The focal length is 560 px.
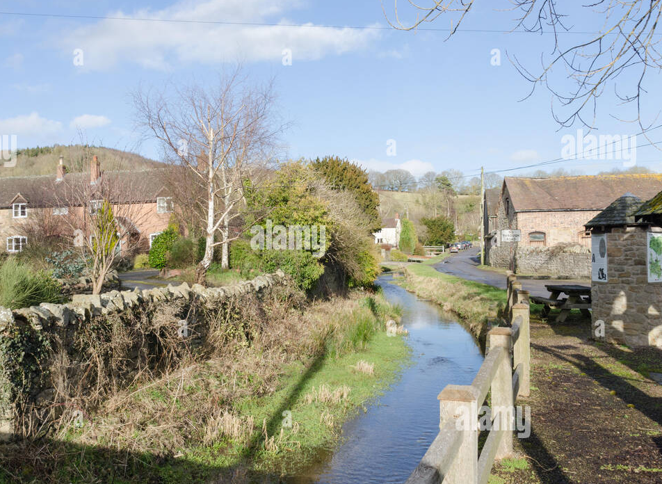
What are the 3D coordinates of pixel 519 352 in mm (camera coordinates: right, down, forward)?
(2849, 1678, 8595)

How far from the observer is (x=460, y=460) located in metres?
3.67

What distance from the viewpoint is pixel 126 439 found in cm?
649

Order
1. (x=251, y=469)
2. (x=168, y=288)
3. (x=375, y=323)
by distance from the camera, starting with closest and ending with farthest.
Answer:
1. (x=251, y=469)
2. (x=168, y=288)
3. (x=375, y=323)

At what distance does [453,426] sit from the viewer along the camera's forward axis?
11.9 ft

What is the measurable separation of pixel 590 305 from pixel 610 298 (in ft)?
11.7

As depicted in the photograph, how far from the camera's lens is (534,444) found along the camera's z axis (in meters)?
6.34

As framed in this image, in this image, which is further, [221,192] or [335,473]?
[221,192]

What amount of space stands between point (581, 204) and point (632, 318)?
3077 cm

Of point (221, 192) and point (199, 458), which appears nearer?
point (199, 458)

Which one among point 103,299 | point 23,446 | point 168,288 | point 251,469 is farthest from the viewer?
point 168,288

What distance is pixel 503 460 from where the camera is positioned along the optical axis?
5869 mm

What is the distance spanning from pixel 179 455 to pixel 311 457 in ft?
5.86

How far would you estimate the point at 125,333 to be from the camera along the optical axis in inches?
325

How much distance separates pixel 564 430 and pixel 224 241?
16358mm

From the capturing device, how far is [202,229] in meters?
26.7

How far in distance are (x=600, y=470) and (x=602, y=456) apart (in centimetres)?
42

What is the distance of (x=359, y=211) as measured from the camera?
29204mm

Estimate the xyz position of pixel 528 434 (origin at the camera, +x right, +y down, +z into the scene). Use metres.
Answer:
(2.31, 2.26, 6.61)

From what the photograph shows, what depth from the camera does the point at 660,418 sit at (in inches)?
284

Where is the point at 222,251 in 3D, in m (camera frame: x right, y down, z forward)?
(-4.82, 0.41, 24.38)

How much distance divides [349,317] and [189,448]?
32.9 ft

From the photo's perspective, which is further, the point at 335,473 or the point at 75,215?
the point at 75,215
